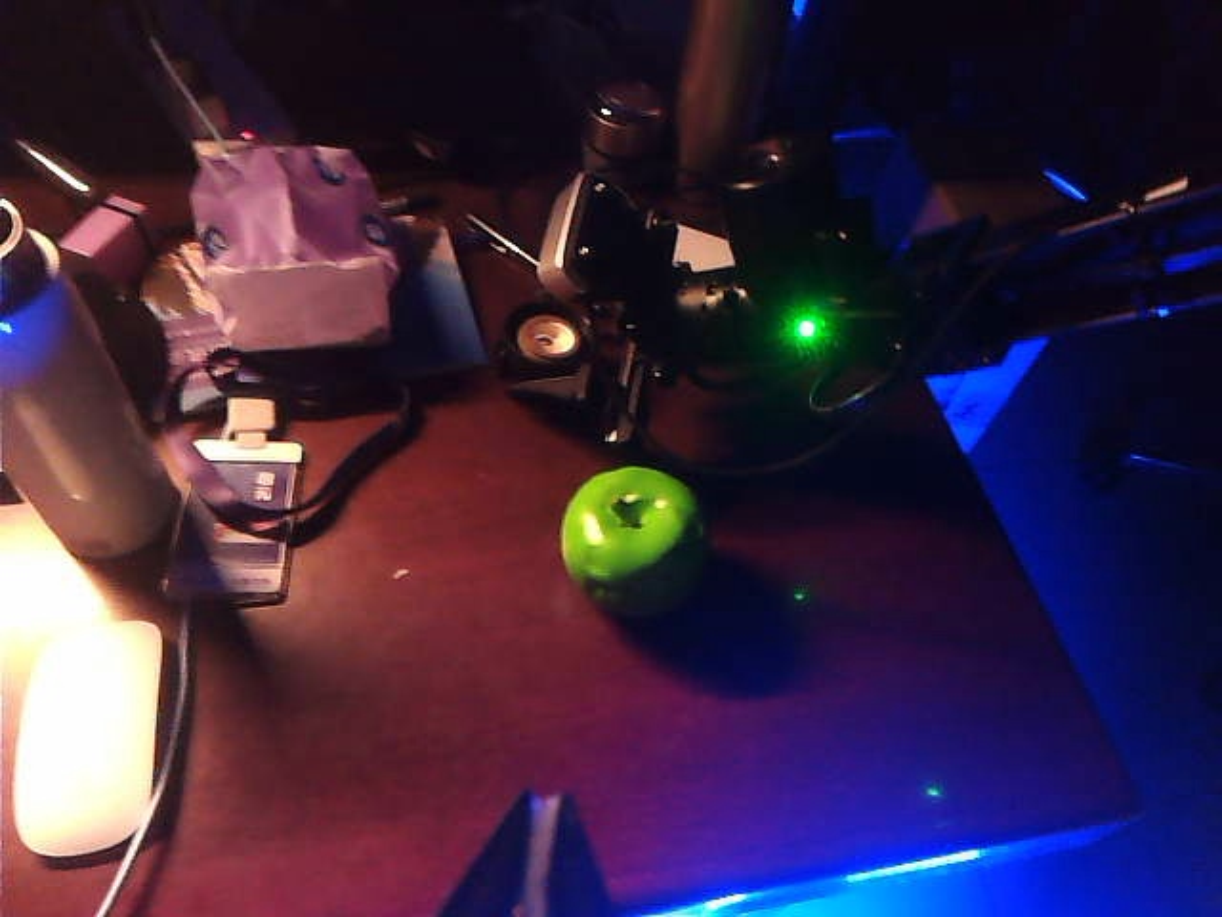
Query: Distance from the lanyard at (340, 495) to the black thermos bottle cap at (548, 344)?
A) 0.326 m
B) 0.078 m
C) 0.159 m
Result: C
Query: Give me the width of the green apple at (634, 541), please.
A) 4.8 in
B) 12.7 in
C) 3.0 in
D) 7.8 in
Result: C
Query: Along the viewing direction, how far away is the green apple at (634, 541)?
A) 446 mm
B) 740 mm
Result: A
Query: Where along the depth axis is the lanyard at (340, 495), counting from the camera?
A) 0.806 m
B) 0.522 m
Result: B
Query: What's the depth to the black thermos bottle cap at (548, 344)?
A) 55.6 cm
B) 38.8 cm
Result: A
